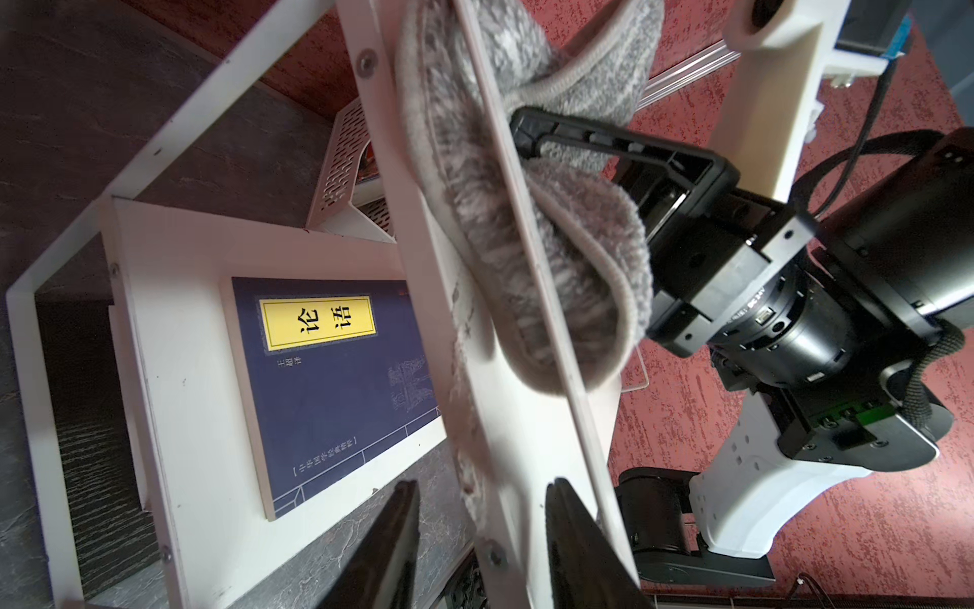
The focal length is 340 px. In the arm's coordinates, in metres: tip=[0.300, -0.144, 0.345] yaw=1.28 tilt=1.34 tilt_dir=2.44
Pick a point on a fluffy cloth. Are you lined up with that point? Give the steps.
Fluffy cloth: pixel (586, 79)
Spot straight below the gripper: (484, 496)
Error right in the picture ≈ -0.028 m (measured parallel to the ground, though from here the point appears right of the landing spot)
Error up in the picture ≈ 0.114 m
Picture right, in the arm's axes = (cos(yaw), sin(yaw)) = (cos(1.28), sin(1.28)) = (0.287, 0.958)
Picture up, in the arm's axes = (-sin(yaw), cos(yaw)) = (-0.958, 0.287)
Move = error right × picture right + error up × picture up = -0.028 × (0.287, 0.958) + 0.114 × (-0.958, 0.287) = (-0.117, 0.006) m
New position = tip + move = (0.300, -0.144) + (-0.117, 0.006) = (0.183, -0.138) m
Length of the move = √((-0.117)² + 0.006²) = 0.117 m
Lined up (within 0.02 m)? 0.117 ≥ 0.02, so no
